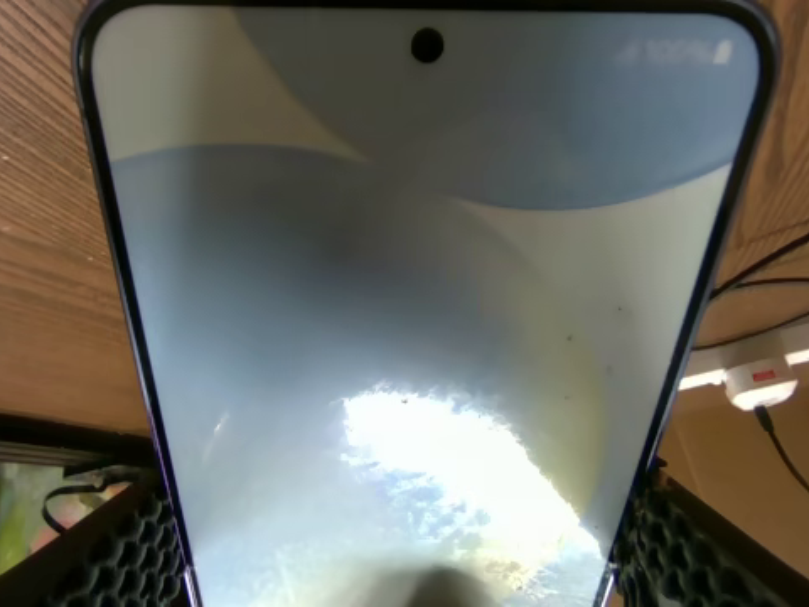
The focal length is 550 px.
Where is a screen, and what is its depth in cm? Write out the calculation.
Pixel: (425, 304)
Edges: (125, 303), (705, 303)
Apparent size = 705 − 125 = 580 px
Real size ≈ 8.1 cm
Distance = focal length × real size / apparent size = 550 × 8.1 / 580 = 7.7 cm
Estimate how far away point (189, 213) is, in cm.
7.1
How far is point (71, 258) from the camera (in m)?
0.221
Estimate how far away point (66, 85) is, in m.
0.145
